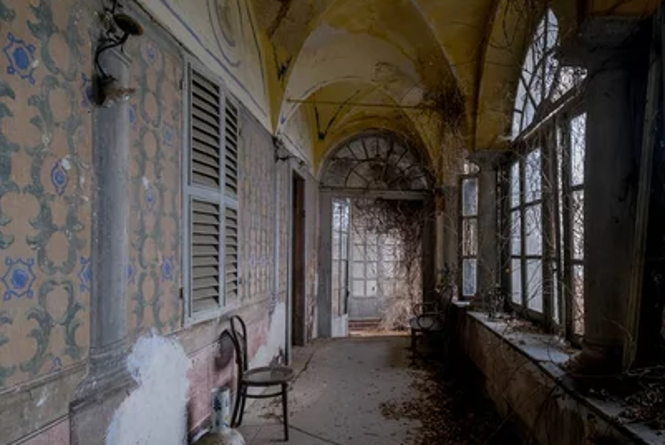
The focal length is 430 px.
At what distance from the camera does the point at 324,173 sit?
8.22 meters

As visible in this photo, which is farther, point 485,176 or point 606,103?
point 485,176

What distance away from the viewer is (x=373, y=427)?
3.71 metres

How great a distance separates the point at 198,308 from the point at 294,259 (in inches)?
157

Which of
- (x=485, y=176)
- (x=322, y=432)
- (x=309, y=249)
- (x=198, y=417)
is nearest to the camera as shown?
(x=198, y=417)

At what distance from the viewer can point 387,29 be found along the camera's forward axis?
4714mm

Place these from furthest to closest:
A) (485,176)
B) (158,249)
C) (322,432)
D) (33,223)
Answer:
(485,176) → (322,432) → (158,249) → (33,223)

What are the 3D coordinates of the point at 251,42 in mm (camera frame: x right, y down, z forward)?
(-749, -1711, 4122)

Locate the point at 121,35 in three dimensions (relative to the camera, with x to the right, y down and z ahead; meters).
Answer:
(-0.99, -0.89, 2.14)

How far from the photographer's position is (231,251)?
364cm

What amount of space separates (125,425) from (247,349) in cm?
194

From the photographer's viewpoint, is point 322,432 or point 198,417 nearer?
point 198,417

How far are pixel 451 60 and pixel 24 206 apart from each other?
390 cm

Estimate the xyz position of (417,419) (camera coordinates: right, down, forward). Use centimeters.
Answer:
(76, 172, 384)

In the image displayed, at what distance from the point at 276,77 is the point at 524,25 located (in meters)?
2.54

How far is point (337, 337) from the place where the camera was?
7915mm

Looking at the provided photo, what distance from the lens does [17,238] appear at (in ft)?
5.11

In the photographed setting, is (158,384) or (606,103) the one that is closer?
(606,103)

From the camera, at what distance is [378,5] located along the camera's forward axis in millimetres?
4336

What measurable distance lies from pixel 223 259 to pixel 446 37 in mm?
3010

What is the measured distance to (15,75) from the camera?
1529mm

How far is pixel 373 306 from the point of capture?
30.4 feet

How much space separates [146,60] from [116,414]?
1.78 metres
